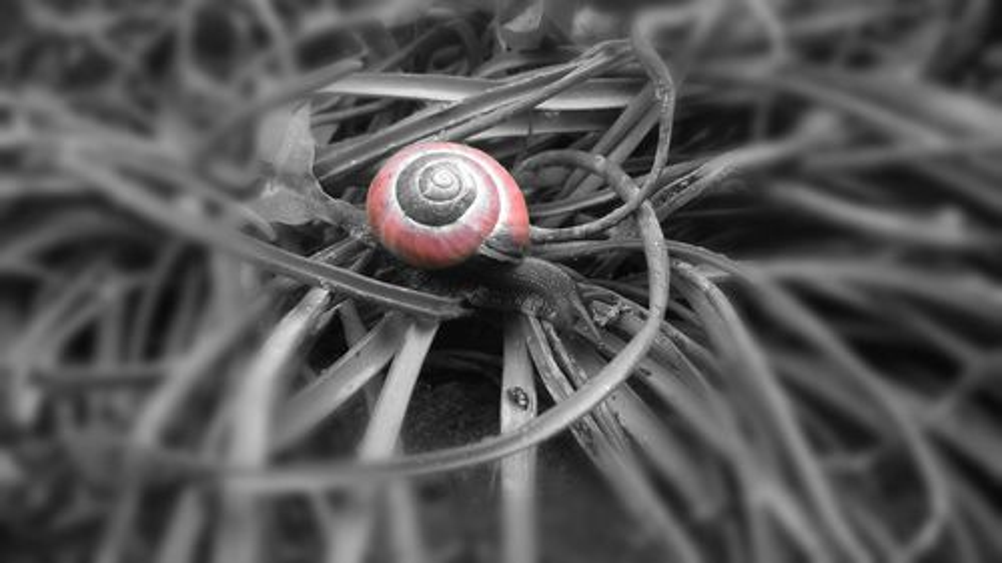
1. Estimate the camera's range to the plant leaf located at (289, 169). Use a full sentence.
From the look of it, the plant leaf located at (289, 169) is 20.5 centimeters from the camera.
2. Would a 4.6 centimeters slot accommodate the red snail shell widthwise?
yep
